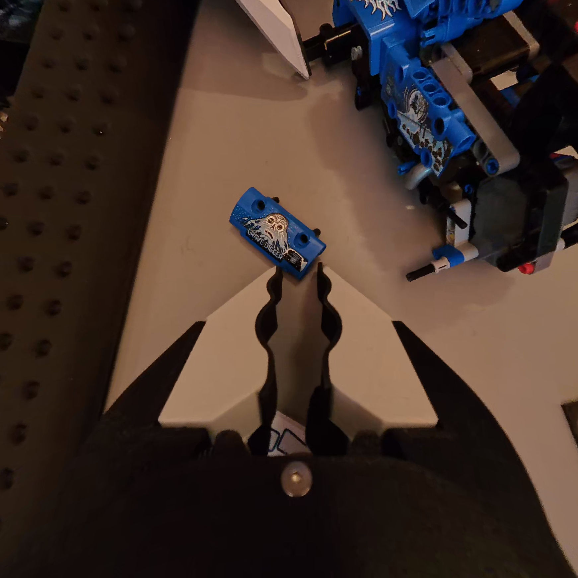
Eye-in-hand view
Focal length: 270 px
[INFO] camera-to-blue panel at [277, 233] distance: 151 mm
[INFO] real distance the blue panel at [277, 233] to the table at [243, 130]: 82 mm
[INFO] deeper of the surface at [545, 478] and the table at [243, 130]: the table at [243, 130]
[INFO] the surface at [513, 561] / the surface at [246, 111] distance: 223 mm
[INFO] excess range of the surface at [150, 358] relative to the surface at [513, 561]: 123 mm
[INFO] range to the surface at [178, 327]: 162 mm
